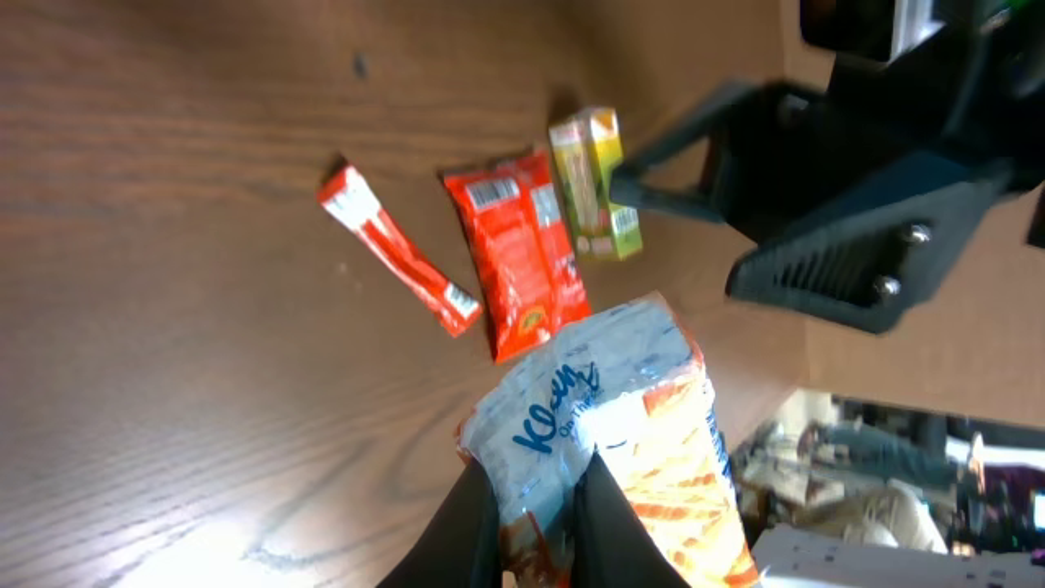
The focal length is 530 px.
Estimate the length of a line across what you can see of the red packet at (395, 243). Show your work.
Actual span: about 15.2 cm
Edges: (331, 179), (473, 321)
Span in the image = sqrt((473 - 331)^2 + (321 - 179)^2) = 201 px
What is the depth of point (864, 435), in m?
2.23
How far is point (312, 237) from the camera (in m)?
0.35
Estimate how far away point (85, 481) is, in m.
0.28
